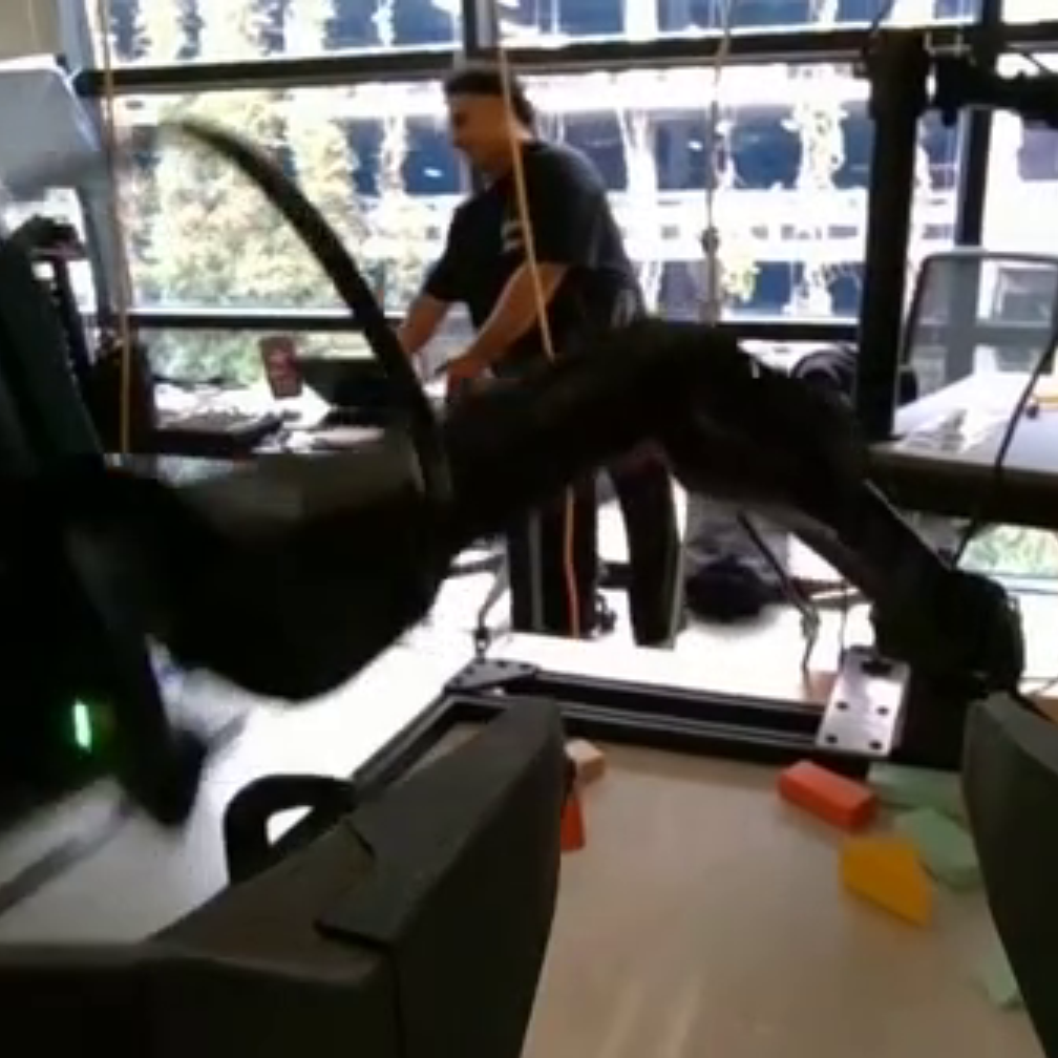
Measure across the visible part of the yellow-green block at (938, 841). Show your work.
Real size ≈ 6.0 cm
Opposite edges: (915, 810), (972, 885)
Size in pixels = √((972 - 915)² + (885 - 810)²) = 94 px
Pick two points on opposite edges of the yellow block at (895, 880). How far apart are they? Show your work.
Real size ≈ 4.9 cm
Opposite edges: (842, 880), (927, 880)
Size in pixels = 927 - 842 = 85 px
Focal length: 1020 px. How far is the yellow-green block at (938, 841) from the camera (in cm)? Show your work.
Distance from the camera = focal length × real size / size in pixels = 1020 × 6.0 / 94 = 65.1 cm
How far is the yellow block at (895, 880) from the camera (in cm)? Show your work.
Distance from the camera = focal length × real size / size in pixels = 1020 × 4.9 / 85 = 58.8 cm
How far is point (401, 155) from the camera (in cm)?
344.4
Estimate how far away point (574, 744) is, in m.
0.728
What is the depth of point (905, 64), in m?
0.959
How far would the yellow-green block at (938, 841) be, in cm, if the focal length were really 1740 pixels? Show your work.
Distance from the camera = focal length × real size / size in pixels = 1740 × 6.0 / 94 = 111.1 cm
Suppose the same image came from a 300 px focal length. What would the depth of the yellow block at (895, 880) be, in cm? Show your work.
Distance from the camera = focal length × real size / size in pixels = 300 × 4.9 / 85 = 17.3 cm
